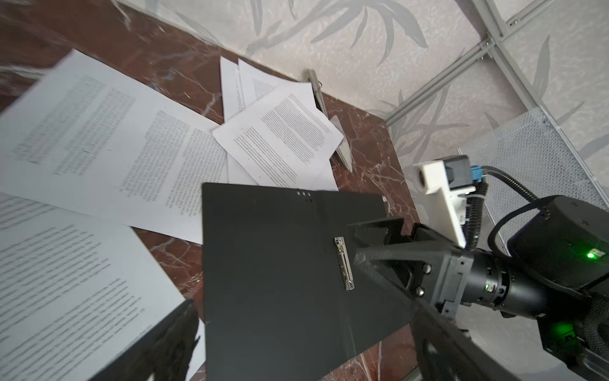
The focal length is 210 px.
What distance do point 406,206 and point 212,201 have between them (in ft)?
2.01

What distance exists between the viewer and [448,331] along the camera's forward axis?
7.2 centimetres

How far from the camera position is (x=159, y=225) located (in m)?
0.29

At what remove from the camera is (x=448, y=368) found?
2.81 inches

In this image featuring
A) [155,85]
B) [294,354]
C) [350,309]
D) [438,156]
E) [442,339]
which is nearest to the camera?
[442,339]

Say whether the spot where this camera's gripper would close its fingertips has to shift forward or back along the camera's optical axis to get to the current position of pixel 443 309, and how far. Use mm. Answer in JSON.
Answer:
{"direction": "forward", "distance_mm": 96}

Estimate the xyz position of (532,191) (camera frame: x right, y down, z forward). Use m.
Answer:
(0.596, 0.004, 0.556)

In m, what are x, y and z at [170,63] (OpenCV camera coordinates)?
(-0.246, -0.217, 0.393)

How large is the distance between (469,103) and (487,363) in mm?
841

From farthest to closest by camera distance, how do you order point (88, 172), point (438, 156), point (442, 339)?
point (438, 156) → point (88, 172) → point (442, 339)

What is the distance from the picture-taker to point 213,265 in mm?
311

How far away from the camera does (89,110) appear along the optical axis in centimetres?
29.3

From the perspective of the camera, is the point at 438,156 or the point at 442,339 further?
the point at 438,156

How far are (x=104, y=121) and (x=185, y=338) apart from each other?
346 millimetres

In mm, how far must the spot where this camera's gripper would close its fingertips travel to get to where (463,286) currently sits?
178

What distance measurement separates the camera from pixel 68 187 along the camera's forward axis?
25.2cm

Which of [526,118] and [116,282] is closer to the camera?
[116,282]

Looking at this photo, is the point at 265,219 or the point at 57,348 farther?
the point at 265,219

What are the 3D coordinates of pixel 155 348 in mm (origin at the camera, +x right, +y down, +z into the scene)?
(-48, 48, 69)

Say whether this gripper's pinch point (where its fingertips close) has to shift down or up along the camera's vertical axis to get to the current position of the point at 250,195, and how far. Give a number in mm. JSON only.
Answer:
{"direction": "up", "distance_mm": 41}

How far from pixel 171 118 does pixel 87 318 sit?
270 mm

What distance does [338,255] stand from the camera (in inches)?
17.78

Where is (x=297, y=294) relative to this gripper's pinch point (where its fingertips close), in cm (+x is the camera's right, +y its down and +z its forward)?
(-1.1, 11.8, 27.5)

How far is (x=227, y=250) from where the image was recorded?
328mm

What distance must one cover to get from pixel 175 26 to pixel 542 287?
26.57 inches

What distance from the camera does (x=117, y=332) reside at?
233 millimetres

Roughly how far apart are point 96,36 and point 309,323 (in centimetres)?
55.1
